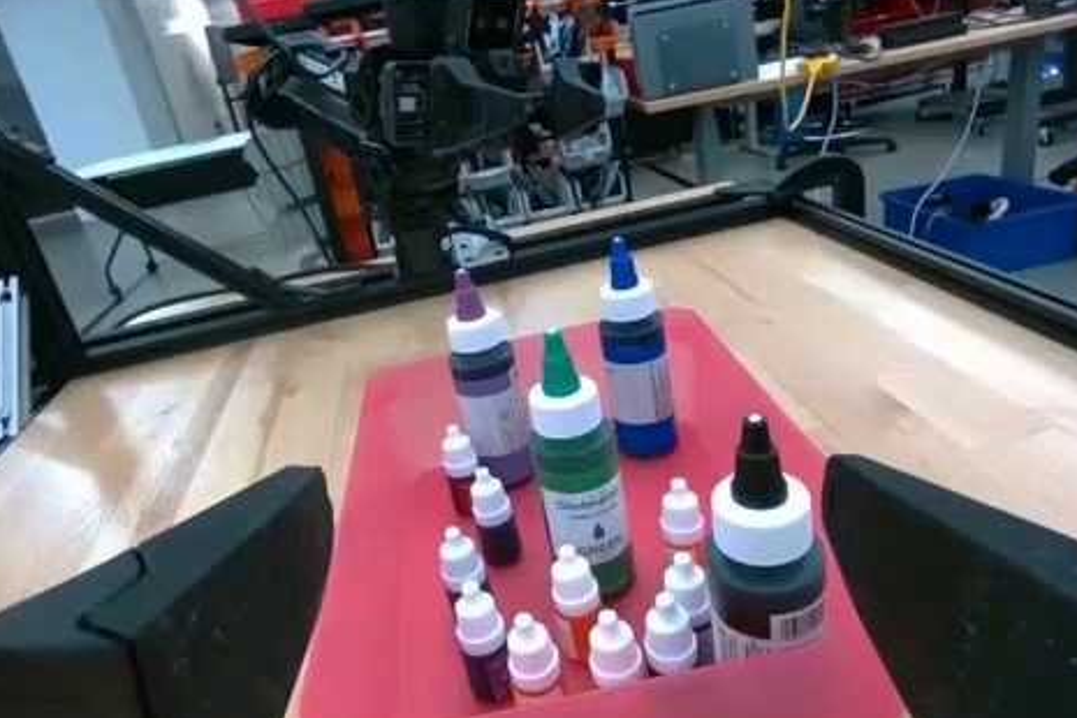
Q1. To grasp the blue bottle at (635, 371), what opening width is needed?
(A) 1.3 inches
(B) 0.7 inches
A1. A

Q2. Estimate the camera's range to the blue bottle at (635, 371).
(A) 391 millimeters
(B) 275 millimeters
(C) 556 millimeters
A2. A

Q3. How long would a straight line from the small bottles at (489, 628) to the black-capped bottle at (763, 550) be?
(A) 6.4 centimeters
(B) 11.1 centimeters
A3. B

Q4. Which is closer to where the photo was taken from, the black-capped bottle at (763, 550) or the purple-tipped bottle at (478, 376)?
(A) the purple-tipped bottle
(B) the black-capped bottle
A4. B

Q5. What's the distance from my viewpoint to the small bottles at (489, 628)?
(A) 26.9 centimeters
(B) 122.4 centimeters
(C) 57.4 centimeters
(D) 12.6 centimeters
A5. A

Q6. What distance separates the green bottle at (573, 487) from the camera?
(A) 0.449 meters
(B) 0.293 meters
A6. B

